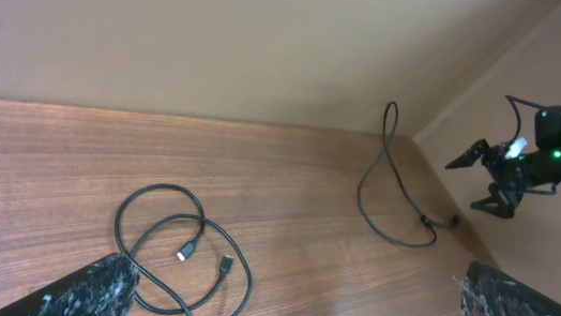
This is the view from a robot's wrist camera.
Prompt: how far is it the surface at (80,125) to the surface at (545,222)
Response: 97.1 cm

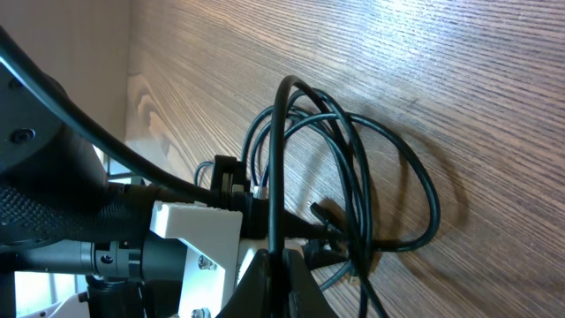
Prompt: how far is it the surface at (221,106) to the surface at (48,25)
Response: 51.8 cm

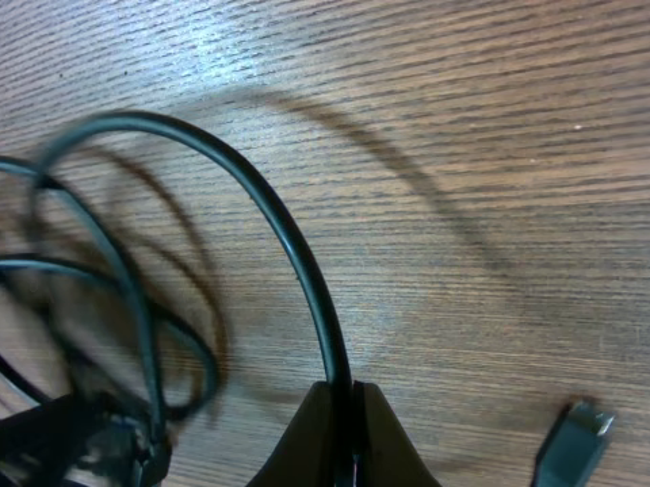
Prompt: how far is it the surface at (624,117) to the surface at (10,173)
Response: 22.5 cm

